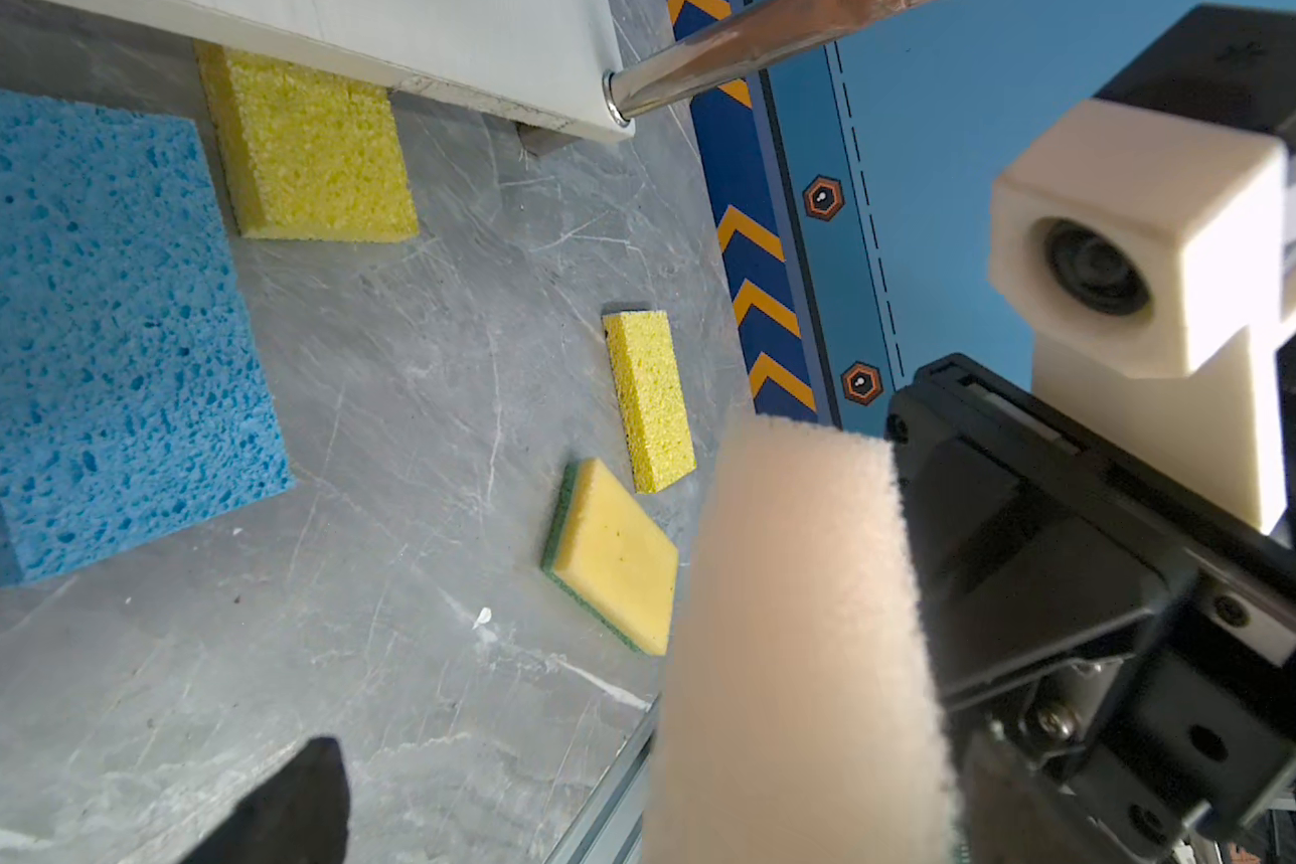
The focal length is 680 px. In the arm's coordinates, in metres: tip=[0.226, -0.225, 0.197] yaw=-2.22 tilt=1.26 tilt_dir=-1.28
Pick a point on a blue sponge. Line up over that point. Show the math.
Blue sponge: at (95, 367)
Spot straight below the gripper: (14, 750)
Error right in the picture ≈ -0.016 m (as if seen from straight overhead; perspective puts the point's pixel right of the landing spot)
Error up in the picture ≈ 0.091 m
Picture right, in the arm's axes = (cos(yaw), sin(yaw)) = (cos(-2.22), sin(-2.22)) = (-0.605, -0.797)
Picture up, in the arm's axes = (-sin(yaw), cos(yaw)) = (0.797, -0.605)
Move = error right × picture right + error up × picture up = -0.016 × (-0.605, -0.797) + 0.091 × (0.797, -0.605) = (0.082, -0.042) m
New position = tip + move = (0.226, -0.225) + (0.082, -0.042) = (0.308, -0.267) m
Length of the move = √(0.082² + (-0.042)²) = 0.092 m
Lined up before moving (within 0.02 m)? 0.092 ≥ 0.02, so no
